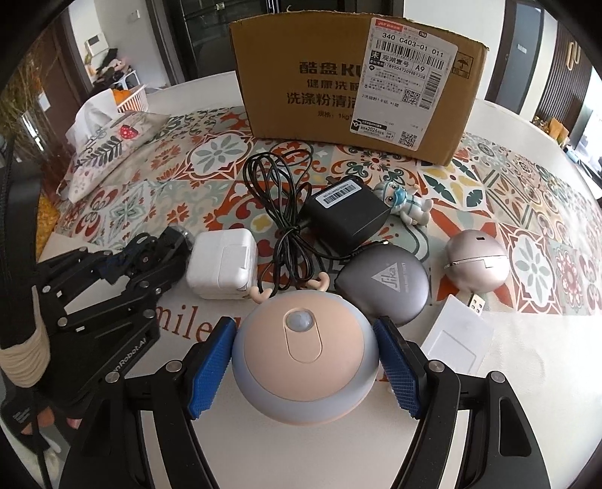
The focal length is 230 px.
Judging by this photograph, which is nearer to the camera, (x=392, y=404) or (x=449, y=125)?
(x=392, y=404)

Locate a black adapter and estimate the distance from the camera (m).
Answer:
[346,216], 0.148 m

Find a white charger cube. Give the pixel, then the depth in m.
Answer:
[222, 263], 0.140 m

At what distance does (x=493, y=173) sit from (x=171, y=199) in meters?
0.396

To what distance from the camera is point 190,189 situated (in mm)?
221

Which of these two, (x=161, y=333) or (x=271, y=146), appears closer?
(x=161, y=333)

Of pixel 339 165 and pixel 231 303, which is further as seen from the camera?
pixel 339 165

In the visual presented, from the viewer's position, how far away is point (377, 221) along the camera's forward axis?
6.06 inches

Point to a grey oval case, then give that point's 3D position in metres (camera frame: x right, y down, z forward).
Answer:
(384, 286), at (0.046, 0.016, 0.128)

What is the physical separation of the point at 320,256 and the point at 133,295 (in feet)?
0.408

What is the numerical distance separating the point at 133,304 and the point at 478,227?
0.280 metres

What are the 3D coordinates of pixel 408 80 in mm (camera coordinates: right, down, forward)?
(88, -151, 138)

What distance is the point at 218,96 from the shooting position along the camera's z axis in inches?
14.28

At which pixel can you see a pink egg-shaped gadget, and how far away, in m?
[476,261], 0.130 m

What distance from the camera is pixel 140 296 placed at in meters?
0.111

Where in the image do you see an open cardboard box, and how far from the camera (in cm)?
[354,79], 15.3 cm

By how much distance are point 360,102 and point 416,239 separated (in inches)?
5.24

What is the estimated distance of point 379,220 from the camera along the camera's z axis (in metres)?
0.158

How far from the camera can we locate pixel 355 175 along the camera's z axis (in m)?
0.207

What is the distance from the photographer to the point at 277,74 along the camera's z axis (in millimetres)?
163

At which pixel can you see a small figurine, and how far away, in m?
(405, 203), 0.167 m

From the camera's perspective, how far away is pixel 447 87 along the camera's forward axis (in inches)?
5.07

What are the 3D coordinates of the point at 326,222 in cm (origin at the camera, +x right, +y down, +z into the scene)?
(1.4, -2.4, 14.8)
